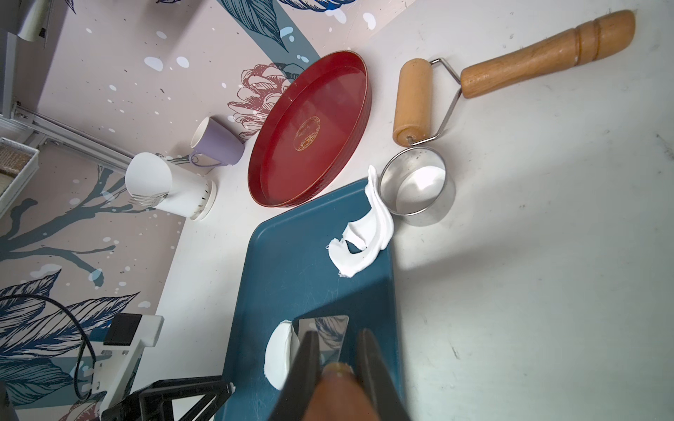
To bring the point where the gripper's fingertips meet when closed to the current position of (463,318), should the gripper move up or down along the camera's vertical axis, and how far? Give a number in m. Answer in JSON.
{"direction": "down", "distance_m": 0.033}

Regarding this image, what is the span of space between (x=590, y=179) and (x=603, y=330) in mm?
97

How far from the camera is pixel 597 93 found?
0.189 m

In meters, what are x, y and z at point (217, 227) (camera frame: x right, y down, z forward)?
(-0.289, 0.043, 0.564)

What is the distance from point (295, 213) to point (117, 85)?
53.3 centimetres

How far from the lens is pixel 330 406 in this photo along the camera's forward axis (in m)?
0.060

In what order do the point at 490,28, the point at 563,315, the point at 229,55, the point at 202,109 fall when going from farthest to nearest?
1. the point at 202,109
2. the point at 229,55
3. the point at 490,28
4. the point at 563,315

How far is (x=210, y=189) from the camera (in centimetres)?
63.5

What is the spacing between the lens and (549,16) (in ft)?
0.781

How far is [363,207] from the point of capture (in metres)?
0.293

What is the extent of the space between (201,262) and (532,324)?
58.8cm

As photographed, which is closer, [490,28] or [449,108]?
[449,108]

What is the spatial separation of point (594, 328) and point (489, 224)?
8.6 cm

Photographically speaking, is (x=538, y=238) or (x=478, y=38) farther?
(x=478, y=38)

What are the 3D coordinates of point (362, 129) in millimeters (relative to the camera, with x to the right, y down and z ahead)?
(36, -107, 348)

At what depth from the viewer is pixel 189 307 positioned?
1.649 ft

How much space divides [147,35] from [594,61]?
0.668 metres

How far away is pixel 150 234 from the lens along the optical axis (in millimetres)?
707

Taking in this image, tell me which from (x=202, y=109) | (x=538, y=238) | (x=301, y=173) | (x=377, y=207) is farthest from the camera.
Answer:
(x=202, y=109)

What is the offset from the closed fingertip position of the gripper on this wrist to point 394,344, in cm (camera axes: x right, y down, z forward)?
(5.0, 6.3, 11.6)

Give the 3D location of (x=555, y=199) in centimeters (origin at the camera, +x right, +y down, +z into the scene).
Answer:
(16.8, -0.6, 18.2)

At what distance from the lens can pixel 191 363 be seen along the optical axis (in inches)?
16.51

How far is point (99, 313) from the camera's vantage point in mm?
581

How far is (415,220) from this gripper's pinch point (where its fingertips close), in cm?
15.6

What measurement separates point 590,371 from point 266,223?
1.283 ft

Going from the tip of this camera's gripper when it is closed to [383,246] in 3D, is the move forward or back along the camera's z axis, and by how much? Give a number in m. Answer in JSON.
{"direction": "forward", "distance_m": 0.145}

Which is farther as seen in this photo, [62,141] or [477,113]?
[62,141]
